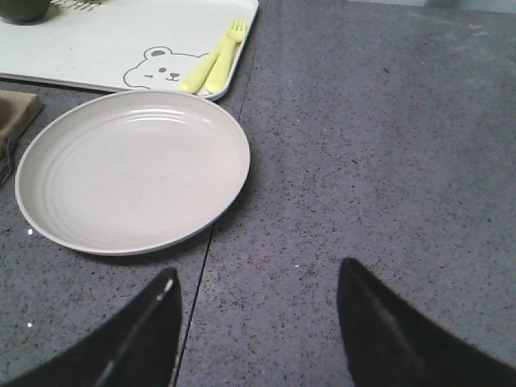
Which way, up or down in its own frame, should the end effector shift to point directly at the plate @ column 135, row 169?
Down.

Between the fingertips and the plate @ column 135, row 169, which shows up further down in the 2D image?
The fingertips.

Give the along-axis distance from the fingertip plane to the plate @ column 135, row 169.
About 26.1 cm.

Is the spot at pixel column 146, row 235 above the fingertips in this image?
Yes.

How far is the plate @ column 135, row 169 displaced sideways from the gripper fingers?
11.6 cm left.

